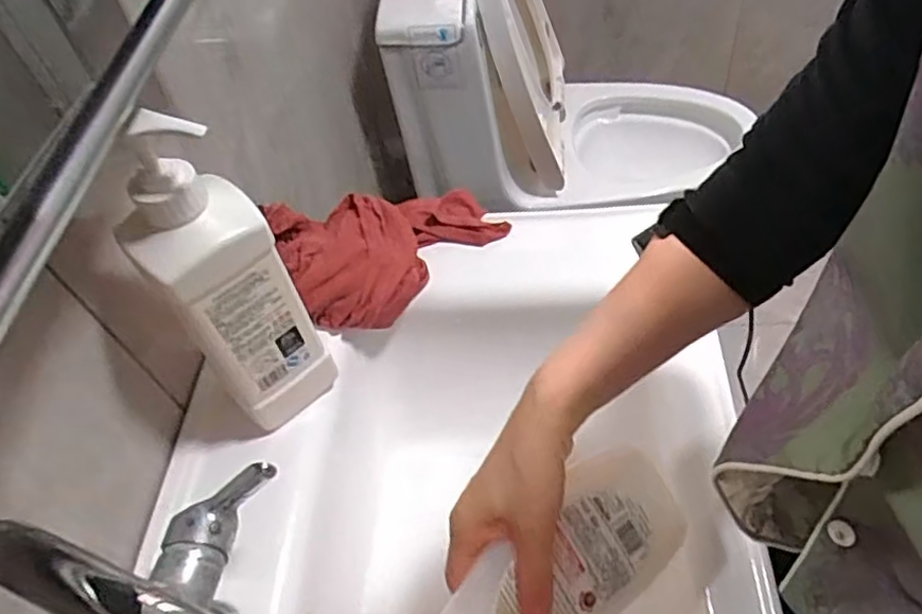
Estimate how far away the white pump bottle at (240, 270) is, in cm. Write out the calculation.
Edges: (129, 124), (316, 401)
Actual size ≈ 24.5 cm
Apparent size = √((316 - 129)² + (401 - 124)²) = 334 px
Focal length ≈ 690 px
Depth = focal length · actual size / apparent size = 690 · 24.5 / 334 = 50.6 cm
